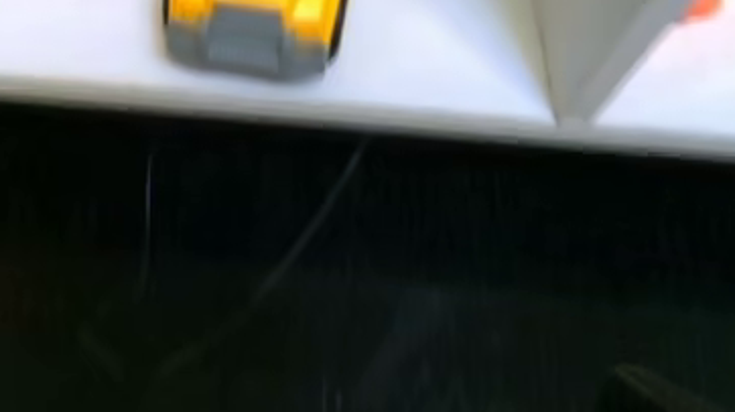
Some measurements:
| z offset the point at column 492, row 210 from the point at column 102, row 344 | 2.8 inches |
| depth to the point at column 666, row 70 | 10.8 inches |
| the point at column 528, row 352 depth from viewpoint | 12.1 inches |
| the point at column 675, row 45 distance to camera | 11.0 inches |
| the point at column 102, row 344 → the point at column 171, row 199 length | 3.0 inches |
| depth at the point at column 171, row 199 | 12.2 inches |
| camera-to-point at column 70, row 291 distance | 10.9 inches |
